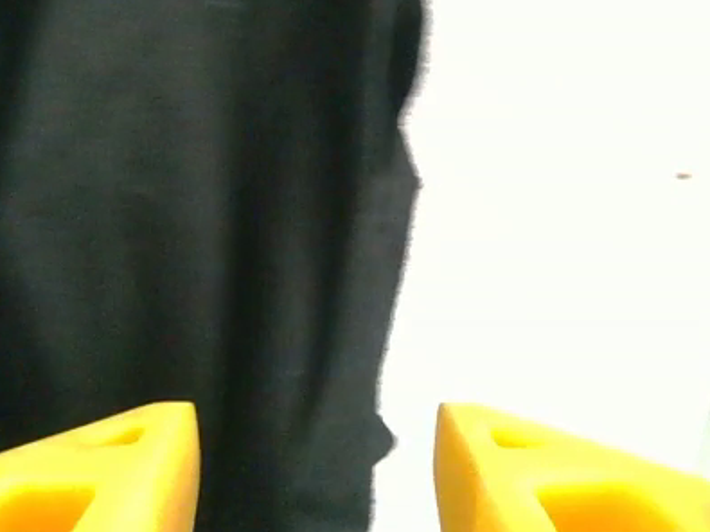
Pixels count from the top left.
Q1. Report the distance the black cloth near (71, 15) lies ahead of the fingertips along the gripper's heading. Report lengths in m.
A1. 0.046

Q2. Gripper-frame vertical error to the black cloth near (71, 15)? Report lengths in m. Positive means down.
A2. -0.046

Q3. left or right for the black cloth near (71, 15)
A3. left

